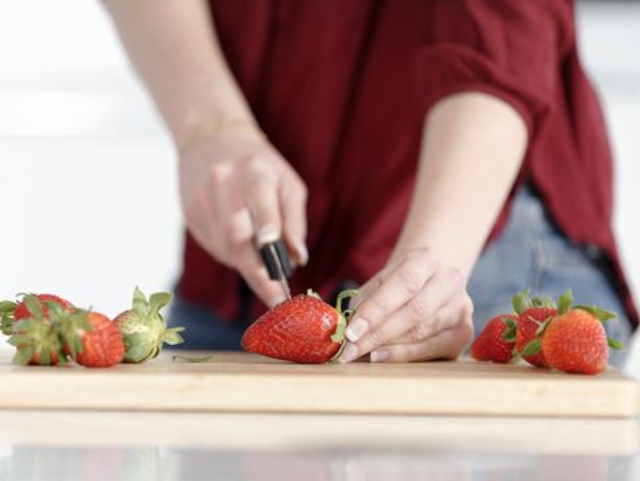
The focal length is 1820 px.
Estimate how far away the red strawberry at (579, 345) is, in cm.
96.7
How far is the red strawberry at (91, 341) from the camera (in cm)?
94.4
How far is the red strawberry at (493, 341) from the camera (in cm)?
104.7
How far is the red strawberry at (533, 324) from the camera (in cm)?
100.8
